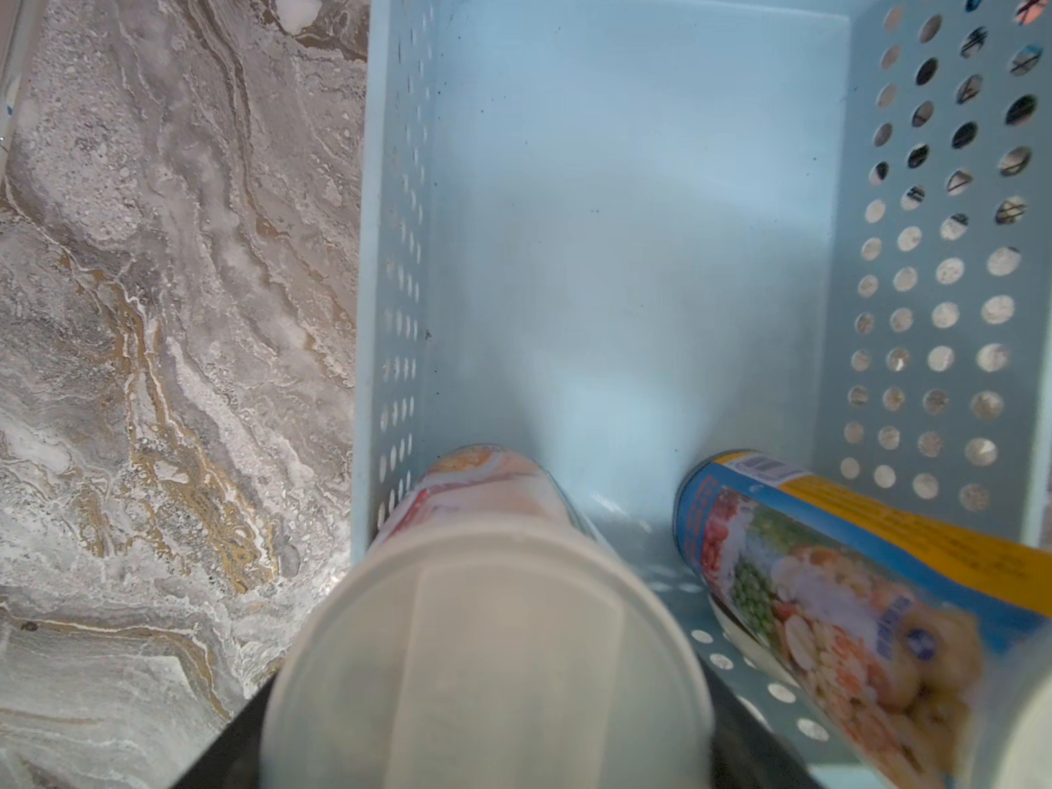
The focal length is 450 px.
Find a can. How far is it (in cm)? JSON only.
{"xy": [921, 623], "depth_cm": 10.0}
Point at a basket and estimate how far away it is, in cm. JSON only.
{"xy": [721, 210], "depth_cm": 21.0}
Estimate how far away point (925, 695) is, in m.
0.096
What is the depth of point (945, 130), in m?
0.163
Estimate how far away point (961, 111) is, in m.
0.157
